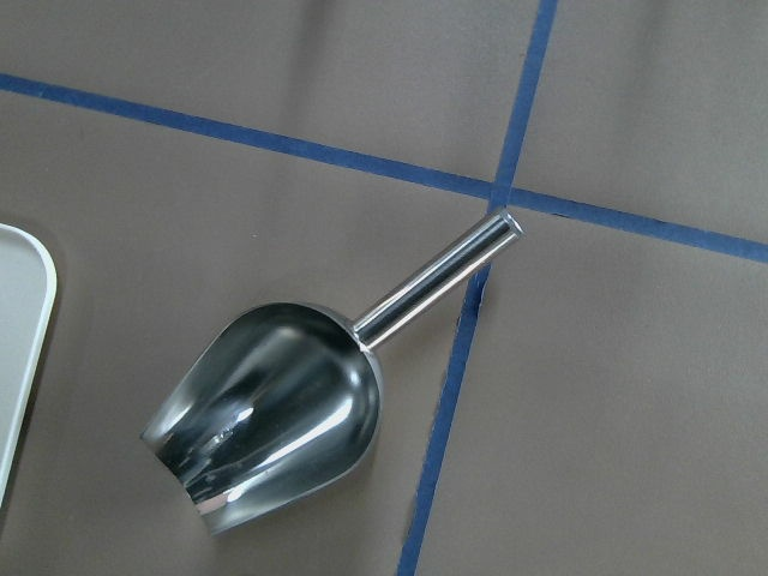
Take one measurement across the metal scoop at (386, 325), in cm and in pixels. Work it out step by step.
Physical size ~ 23.0 cm
Opposite edges: (178, 480), (519, 227)
Size in pixels = sqrt((519 - 178)**2 + (480 - 227)**2) = 425 px
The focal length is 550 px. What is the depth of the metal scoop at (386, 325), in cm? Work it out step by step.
Depth = focal length * physical size / size in pixels = 550 * 23.0 / 425 = 29.8 cm
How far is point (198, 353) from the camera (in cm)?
33.0
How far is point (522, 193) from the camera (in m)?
0.316
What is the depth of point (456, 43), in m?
0.322
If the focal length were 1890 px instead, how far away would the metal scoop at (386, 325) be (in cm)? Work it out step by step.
Depth = focal length * physical size / size in pixels = 1890 * 23.0 / 425 = 102.3 cm
